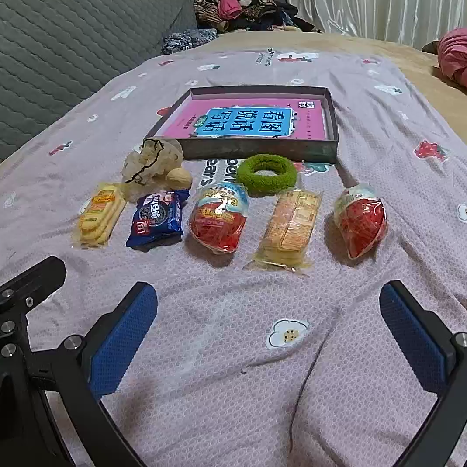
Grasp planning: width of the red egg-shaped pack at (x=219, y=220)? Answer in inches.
~2.0 inches.
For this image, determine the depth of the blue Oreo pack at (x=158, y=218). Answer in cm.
~27.3 centimetres.
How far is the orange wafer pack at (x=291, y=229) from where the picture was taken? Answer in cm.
~24.1 centimetres.
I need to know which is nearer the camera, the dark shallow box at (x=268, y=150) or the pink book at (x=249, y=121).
The dark shallow box.
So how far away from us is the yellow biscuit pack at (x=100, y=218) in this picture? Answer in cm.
~26.4 centimetres.
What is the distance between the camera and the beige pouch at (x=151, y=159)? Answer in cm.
~32.7 centimetres.
